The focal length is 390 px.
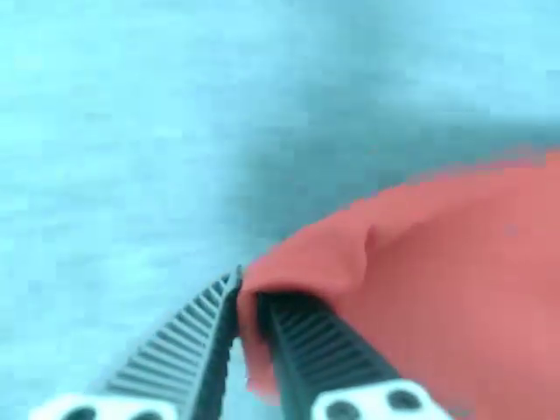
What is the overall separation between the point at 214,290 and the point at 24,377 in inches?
4.27

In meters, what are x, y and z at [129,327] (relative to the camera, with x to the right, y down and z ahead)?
(-0.061, 0.048, 0.162)

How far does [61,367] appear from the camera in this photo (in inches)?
6.38

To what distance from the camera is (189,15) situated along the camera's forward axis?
0.159m

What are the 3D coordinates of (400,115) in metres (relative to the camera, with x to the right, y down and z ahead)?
(0.049, -0.038, 0.160)

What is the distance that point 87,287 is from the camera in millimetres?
162

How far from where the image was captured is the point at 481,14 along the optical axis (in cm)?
15.9

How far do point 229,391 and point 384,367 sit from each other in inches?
3.79

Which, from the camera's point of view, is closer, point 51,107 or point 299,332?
point 299,332

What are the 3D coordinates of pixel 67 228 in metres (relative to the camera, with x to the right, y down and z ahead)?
(-0.086, 0.007, 0.161)

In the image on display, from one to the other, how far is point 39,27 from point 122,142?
58 millimetres

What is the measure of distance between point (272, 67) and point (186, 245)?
0.080 metres

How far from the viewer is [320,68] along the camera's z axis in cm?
16.0

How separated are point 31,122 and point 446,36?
172mm

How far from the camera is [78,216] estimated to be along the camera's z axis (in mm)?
161

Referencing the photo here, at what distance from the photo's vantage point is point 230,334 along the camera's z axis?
11.0 cm

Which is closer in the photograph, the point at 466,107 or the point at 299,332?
the point at 299,332

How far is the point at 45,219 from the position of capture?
161 millimetres

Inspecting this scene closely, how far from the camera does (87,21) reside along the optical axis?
0.161 m

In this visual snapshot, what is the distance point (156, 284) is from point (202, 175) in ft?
0.160
